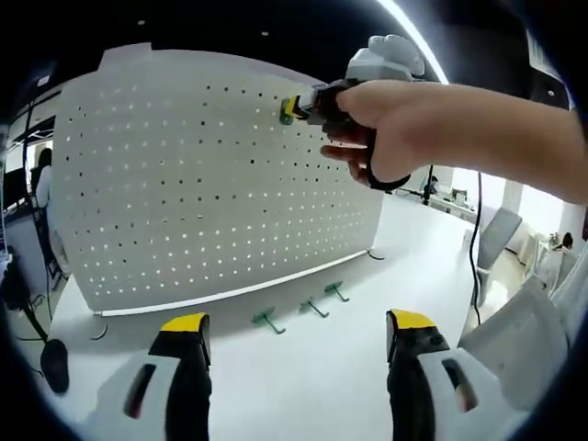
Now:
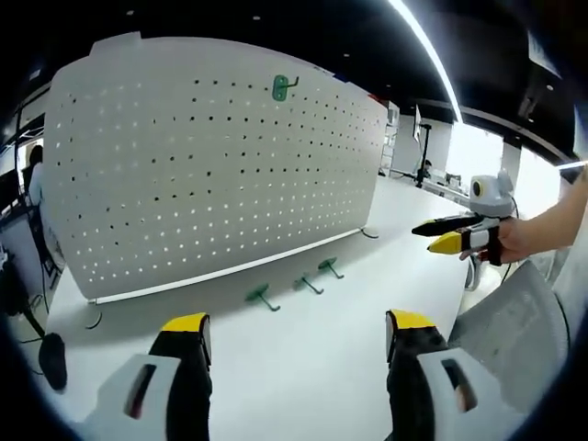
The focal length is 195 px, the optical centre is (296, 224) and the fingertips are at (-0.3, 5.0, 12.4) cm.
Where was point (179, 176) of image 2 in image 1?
[188, 199]
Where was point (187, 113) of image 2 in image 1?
[197, 136]
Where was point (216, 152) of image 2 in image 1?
[225, 177]
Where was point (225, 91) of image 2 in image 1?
[234, 115]
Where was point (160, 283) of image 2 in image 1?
[167, 301]
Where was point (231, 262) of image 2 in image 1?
[238, 284]
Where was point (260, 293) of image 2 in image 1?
[266, 316]
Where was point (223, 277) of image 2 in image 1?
[230, 299]
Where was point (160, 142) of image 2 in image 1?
[169, 164]
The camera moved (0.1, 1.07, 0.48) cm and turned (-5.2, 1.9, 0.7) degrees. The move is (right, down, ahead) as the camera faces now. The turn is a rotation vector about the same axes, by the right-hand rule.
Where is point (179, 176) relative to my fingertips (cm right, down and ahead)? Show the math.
Same point in image 1: (188, 199)
Lens distortion: too large to triangulate
Estimated depth: about 21.8 cm
Right of the camera: about -15.5 cm
Down from the camera: about -6.3 cm
Offset = (right, down, depth) - fingertips = (-15.5, -6.3, 21.8) - (-0.3, 5.0, 12.4) = (-15.2, -11.3, 9.4) cm
Would closing now pinch that exact spot? no
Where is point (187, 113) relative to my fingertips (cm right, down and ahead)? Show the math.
Same point in image 1: (197, 136)
Lens distortion: too large to triangulate
Estimated depth: about 18.8 cm
Right of the camera: about -13.8 cm
Down from the camera: about -14.1 cm
Offset = (right, down, depth) - fingertips = (-13.8, -14.1, 18.8) - (-0.3, 5.0, 12.4) = (-13.5, -19.1, 6.4) cm
Would closing now pinch that exact spot? no
